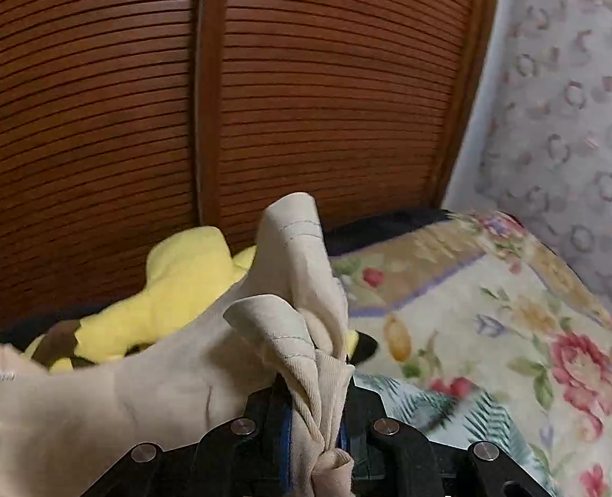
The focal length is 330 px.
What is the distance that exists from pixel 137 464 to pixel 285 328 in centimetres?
6.1

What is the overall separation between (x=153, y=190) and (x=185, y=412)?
0.593 m

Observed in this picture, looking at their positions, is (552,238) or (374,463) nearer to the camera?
(374,463)

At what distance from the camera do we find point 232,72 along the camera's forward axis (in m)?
0.559

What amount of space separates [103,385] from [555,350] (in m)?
0.735

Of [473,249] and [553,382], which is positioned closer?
[553,382]

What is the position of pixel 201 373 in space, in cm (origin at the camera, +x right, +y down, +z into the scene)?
(-5.2, 6.0, 14.7)

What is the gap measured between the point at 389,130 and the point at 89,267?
0.861m

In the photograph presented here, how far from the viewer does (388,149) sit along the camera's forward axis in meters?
0.938

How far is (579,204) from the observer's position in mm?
1148

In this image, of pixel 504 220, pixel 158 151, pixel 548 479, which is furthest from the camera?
pixel 504 220

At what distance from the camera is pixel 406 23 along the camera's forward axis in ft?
2.273

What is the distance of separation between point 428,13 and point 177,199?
847mm

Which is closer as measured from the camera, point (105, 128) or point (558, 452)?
point (558, 452)

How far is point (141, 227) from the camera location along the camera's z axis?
654 millimetres

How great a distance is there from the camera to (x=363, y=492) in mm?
63

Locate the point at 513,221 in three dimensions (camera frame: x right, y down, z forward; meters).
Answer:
(0.626, -0.098, 0.858)

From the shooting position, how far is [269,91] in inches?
24.67

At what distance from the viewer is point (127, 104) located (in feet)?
1.646

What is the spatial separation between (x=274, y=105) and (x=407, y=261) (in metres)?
0.425

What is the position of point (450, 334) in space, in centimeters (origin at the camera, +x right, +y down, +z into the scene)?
(25.2, 14.4, 51.8)

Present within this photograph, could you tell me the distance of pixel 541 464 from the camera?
0.314 meters

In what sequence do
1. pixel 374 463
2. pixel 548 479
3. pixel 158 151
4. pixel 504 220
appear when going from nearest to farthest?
pixel 374 463
pixel 548 479
pixel 158 151
pixel 504 220
